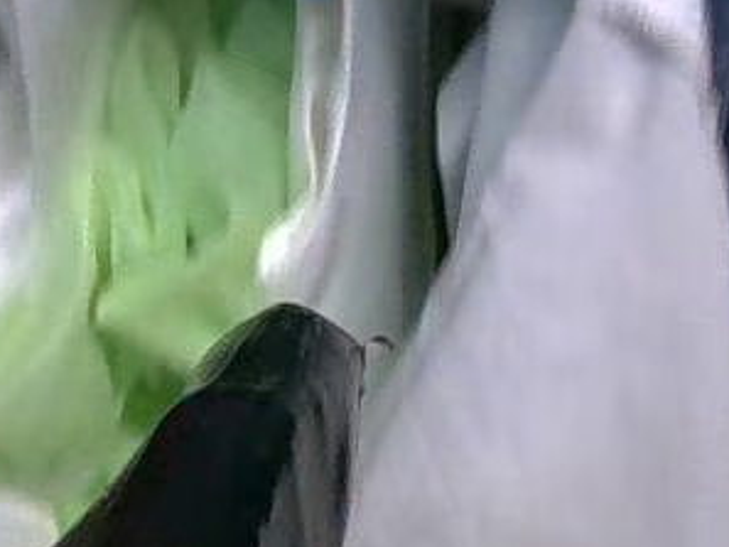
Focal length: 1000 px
Prompt: Check: the surface at (315, 540) nearer than 3.3 cm to camera? (Y/N)
Response: N

Prompt: From this vantage point, how far off is the surface at (126, 18), in centimeters?
Response: 27.7 cm

Prompt: Estimate the real-world distance between the surface at (126, 18) and the surface at (273, 428). [centimeters]
Response: 22.3 cm

Prompt: Is the surface at (411, 172) in front of the surface at (273, 428), as seen from the camera? (Y/N)
Response: N

